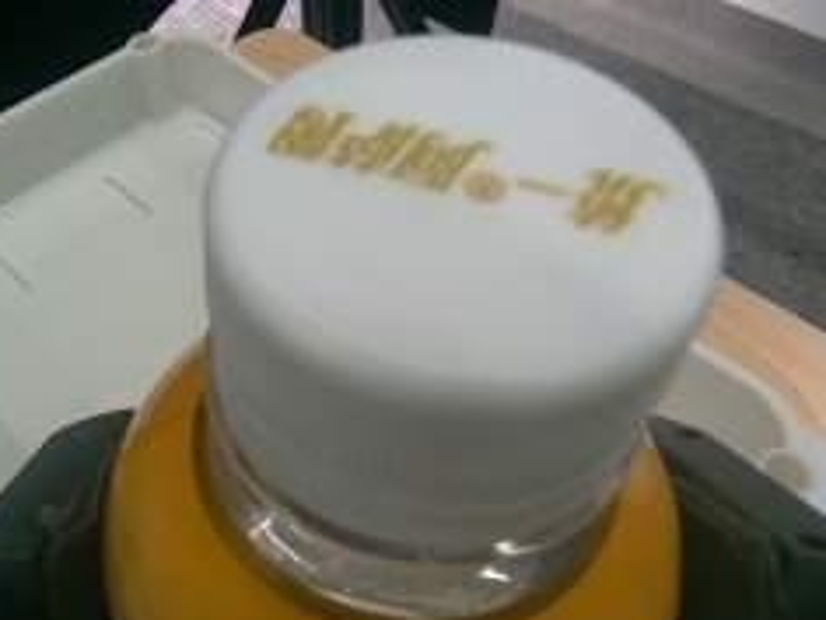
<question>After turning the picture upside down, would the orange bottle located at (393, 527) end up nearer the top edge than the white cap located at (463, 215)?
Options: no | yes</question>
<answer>yes</answer>
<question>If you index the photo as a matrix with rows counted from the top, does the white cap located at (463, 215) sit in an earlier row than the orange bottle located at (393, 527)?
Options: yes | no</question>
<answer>yes</answer>
